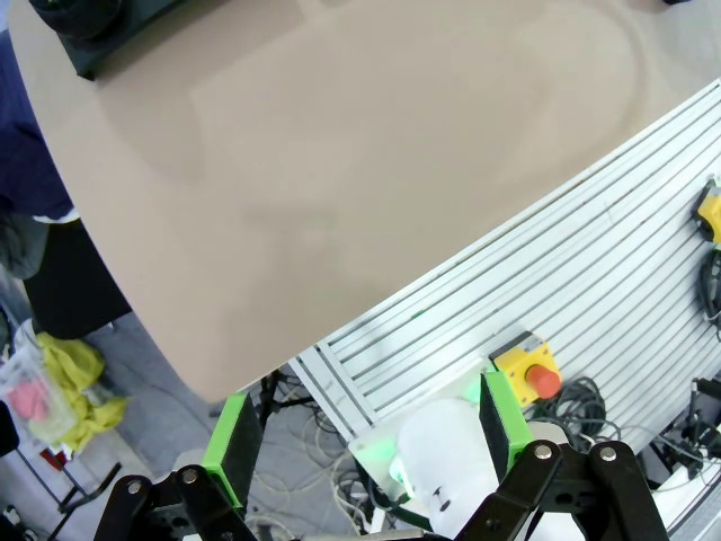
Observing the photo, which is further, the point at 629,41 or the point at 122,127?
the point at 629,41

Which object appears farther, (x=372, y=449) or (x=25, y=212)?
(x=25, y=212)

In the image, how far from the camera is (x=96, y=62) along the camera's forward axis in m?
0.28

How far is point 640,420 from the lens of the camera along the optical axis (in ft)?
2.11

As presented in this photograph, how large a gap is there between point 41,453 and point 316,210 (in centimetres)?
162.6

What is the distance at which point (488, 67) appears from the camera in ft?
1.23

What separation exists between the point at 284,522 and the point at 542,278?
1.45 metres

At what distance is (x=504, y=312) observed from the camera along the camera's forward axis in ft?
1.87

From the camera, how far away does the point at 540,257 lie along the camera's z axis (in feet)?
1.84

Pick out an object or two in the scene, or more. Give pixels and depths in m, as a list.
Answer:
- red emergency button [539,377]: 0.493 m

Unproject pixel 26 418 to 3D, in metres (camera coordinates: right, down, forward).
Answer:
(-1.224, 0.510, 1.051)

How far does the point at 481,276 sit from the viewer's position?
558 mm

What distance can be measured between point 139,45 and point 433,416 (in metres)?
0.58

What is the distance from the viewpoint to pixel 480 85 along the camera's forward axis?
1.240 feet

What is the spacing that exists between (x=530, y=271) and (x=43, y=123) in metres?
0.66

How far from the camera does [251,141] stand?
365 mm

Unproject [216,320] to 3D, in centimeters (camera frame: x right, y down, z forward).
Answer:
(-14.6, 4.2, 38.8)

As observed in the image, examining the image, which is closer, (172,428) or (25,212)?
(25,212)
